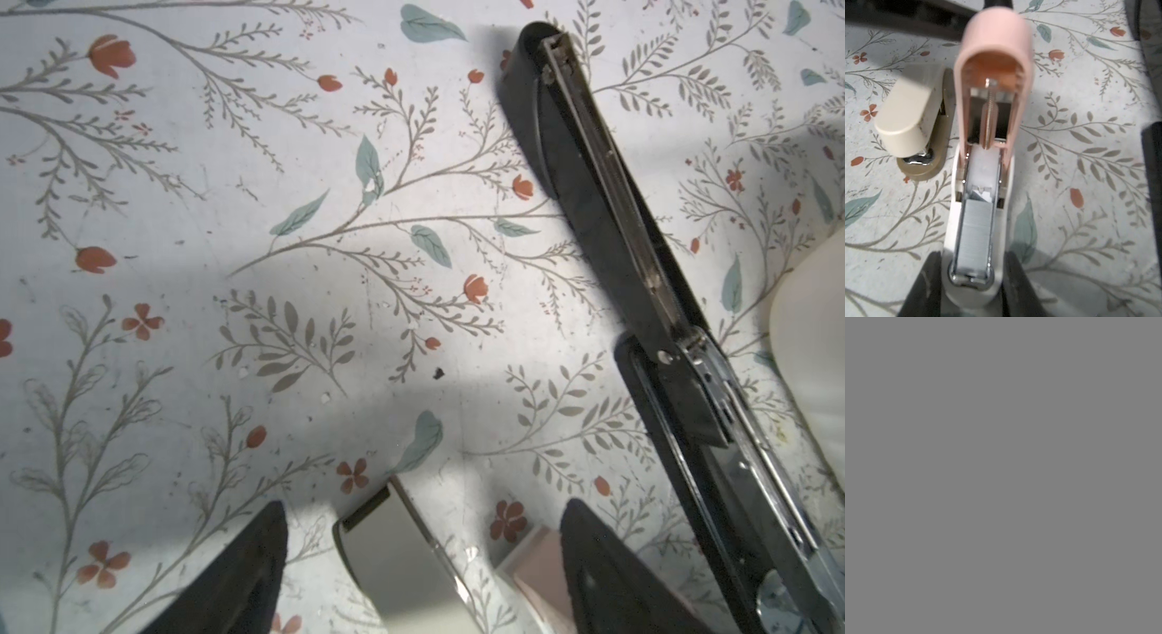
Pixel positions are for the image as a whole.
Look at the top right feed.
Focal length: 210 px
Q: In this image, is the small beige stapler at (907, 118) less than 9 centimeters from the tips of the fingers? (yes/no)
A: yes
